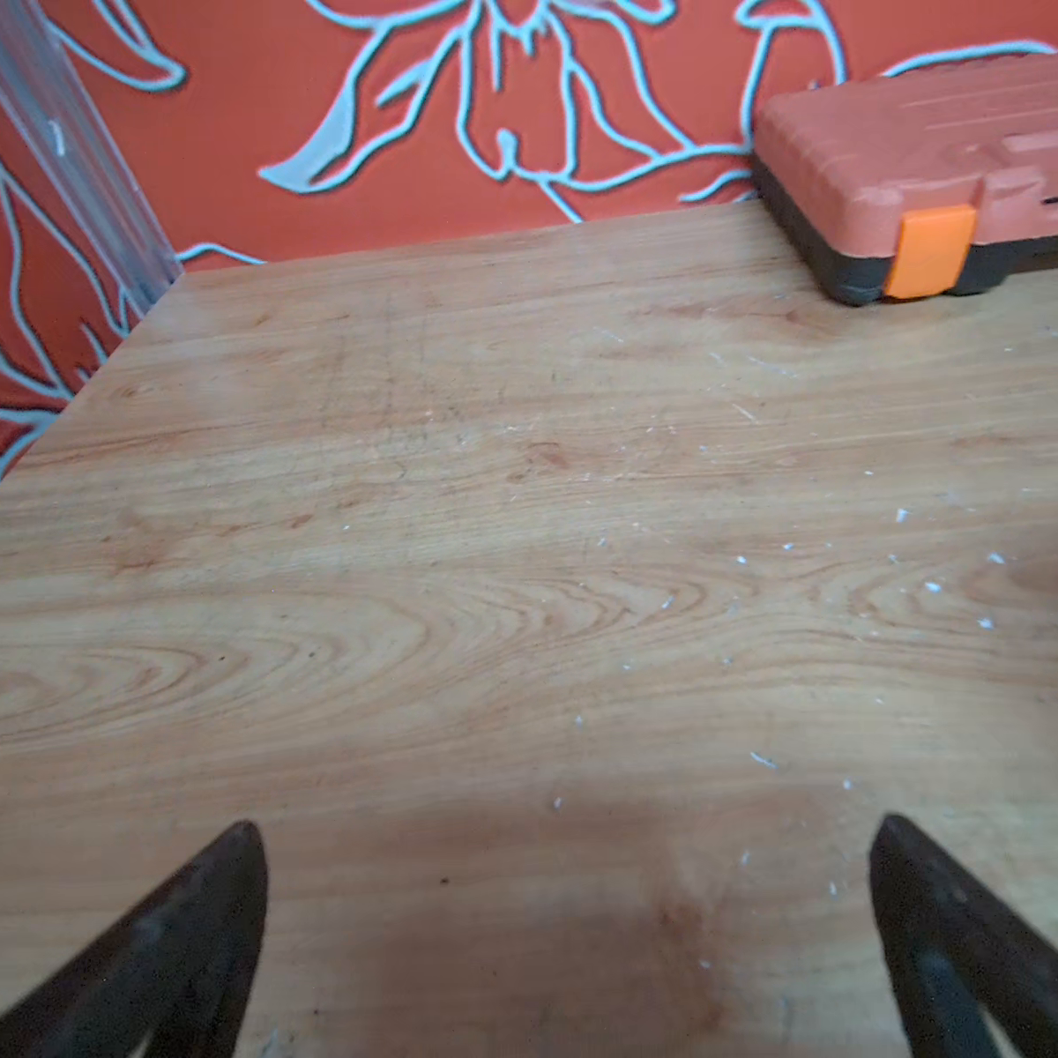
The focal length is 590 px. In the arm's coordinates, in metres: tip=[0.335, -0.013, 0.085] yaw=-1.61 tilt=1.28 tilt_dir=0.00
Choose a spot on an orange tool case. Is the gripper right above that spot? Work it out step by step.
Orange tool case: pixel (937, 174)
Where the gripper would land: (600, 958)
Error right in the image ≈ 0.183 m
Error up in the image ≈ 0.280 m
Image right, in the arm's axes = (cos(yaw), sin(yaw)) = (cos(-1.61), sin(-1.61)) = (-0.039, -0.999)
Image up, in the arm's axes = (-sin(yaw), cos(yaw)) = (0.999, -0.039)
Move = error right × image right + error up × image up = 0.183 × (-0.039, -0.999) + 0.280 × (0.999, -0.039) = (0.273, -0.194) m
New position = tip + move = (0.335, -0.013) + (0.273, -0.194) = (0.608, -0.207) m
Length of the move = √(0.273² + (-0.194)²) = 0.335 m
Lined up (within 0.02 m)? 0.335 ≥ 0.02, so no
